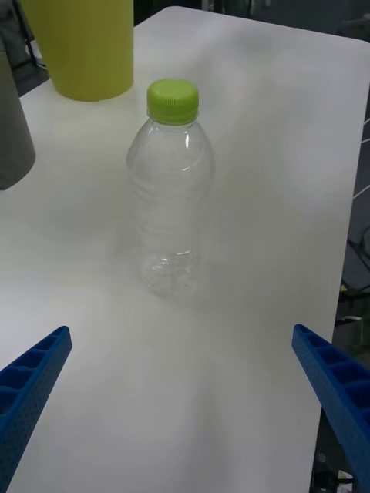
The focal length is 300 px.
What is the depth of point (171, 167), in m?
0.194
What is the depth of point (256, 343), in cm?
30.4
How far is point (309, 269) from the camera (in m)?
0.359
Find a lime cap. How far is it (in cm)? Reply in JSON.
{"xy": [173, 100], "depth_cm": 17.1}
